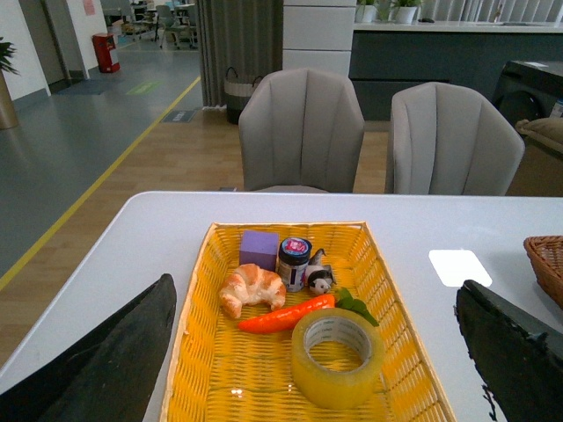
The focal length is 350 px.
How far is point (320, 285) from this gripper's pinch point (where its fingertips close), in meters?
0.439

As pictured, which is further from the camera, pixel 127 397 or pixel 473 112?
pixel 473 112

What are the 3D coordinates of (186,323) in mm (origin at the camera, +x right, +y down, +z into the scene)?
(-116, 132, 428)

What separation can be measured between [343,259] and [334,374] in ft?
0.869

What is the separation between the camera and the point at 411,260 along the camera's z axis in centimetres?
64.6

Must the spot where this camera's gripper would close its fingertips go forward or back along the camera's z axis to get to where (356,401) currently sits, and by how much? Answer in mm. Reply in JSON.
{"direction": "forward", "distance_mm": 294}

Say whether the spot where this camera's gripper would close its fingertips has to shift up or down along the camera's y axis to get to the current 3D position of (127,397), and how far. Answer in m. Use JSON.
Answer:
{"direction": "down", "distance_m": 0.018}

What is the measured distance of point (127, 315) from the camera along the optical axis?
8.0 centimetres

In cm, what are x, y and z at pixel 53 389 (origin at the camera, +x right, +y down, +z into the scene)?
(-3.9, 3.0, 6.0)

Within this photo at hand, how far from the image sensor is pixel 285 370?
1.451 ft

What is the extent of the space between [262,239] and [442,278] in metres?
0.320

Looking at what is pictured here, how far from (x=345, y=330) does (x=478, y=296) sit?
39.2 cm

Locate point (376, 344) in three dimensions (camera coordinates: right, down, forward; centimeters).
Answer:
(11.4, 15.4, 41.9)

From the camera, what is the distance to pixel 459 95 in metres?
1.145

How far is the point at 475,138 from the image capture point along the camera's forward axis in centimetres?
117.8

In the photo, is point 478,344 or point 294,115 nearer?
point 478,344

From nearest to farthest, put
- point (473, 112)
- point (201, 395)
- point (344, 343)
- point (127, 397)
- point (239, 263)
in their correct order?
point (127, 397) < point (201, 395) < point (344, 343) < point (239, 263) < point (473, 112)

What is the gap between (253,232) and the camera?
58.7 centimetres

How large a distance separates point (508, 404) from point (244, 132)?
117.7 centimetres

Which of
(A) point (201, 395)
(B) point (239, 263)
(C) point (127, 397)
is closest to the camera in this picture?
(C) point (127, 397)

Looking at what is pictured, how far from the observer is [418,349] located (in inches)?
16.09

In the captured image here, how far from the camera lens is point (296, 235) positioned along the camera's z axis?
2.038ft

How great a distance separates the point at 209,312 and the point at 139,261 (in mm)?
222

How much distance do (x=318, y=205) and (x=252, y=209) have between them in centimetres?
15.2

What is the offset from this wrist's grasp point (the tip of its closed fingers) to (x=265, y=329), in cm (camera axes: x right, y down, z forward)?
(-3.0, 13.4, 37.8)

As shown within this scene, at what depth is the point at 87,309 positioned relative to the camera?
540 mm

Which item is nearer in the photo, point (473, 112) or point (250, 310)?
point (250, 310)
